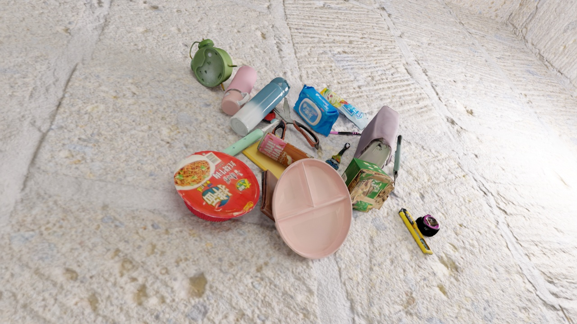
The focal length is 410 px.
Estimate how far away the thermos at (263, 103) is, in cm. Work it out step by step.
Opposite edges: (233, 131), (286, 80)
Actual size across the view ≈ 20.5 cm
Size in pixels = √((286 - 233)² + (131 - 80)²) = 74 px
Distance from the camera = focal length · actual size / size in pixels = 410 · 20.5 / 74 = 113.6 cm
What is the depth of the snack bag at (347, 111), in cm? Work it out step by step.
Opposite edges: (324, 88), (366, 125)
Actual size across the view ≈ 19.2 cm
Size in pixels = √((366 - 324)² + (125 - 88)²) = 56 px
Distance from the camera = focal length · actual size / size in pixels = 410 · 19.2 / 56 = 140.6 cm
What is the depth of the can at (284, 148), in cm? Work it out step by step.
Opposite edges: (266, 133), (310, 158)
Actual size across the view ≈ 13.3 cm
Size in pixels = √((310 - 266)² + (158 - 133)²) = 51 px
Distance from the camera = focal length · actual size / size in pixels = 410 · 13.3 / 51 = 106.9 cm
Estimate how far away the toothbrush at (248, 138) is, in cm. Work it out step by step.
Opposite edges: (227, 154), (278, 120)
Actual size across the view ≈ 16.4 cm
Size in pixels = √((278 - 227)² + (154 - 120)²) = 61 px
Distance from the camera = focal length · actual size / size in pixels = 410 · 16.4 / 61 = 110.2 cm
